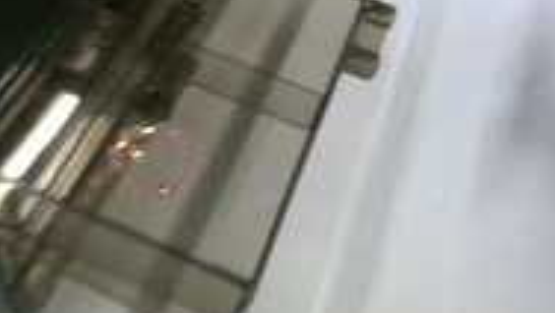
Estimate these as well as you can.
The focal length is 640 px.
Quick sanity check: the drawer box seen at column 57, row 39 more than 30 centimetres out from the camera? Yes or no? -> no
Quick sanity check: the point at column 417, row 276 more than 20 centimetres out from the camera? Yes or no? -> yes
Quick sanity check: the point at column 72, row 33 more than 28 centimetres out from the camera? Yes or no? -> no
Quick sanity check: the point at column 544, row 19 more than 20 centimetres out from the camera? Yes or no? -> yes
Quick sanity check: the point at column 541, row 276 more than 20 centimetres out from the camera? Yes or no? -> yes
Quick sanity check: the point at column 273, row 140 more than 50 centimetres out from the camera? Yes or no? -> no
